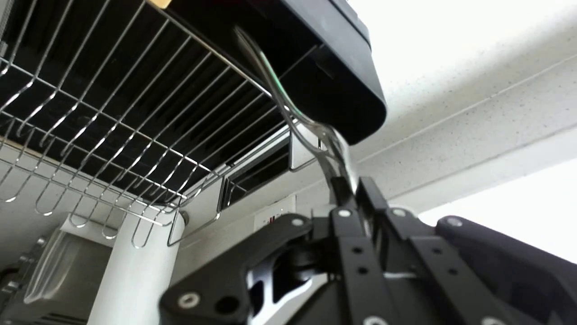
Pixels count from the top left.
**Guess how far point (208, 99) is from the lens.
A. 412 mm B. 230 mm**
A

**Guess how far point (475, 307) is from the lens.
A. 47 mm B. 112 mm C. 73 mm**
C

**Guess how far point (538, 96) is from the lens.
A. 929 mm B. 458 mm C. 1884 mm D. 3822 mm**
B

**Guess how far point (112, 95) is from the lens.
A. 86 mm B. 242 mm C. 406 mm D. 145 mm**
C

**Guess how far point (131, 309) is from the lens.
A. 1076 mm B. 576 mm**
B

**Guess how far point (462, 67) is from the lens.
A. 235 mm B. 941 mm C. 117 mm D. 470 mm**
D

